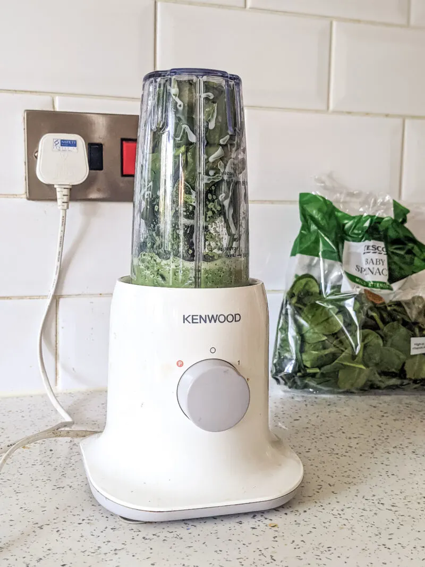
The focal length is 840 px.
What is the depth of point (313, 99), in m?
0.914
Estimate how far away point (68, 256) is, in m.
0.853
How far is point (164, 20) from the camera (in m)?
0.847
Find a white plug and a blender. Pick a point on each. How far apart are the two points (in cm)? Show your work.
White plug: pixel (62, 163), depth: about 82.1 cm
Blender: pixel (189, 323), depth: about 59.5 cm
Offset across the image: about 19.5 cm
Depth offset = 82.1 - 59.5 = 22.6 cm
Distance = sqrt(offset across the image^2 + depth offset^2) = sqrt(19.5^2 + 22.6^2) = 29.8 cm
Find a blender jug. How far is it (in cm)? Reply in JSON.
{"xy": [190, 183], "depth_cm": 61.8}
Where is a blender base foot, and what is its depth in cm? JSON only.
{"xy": [188, 513], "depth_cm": 58.7}
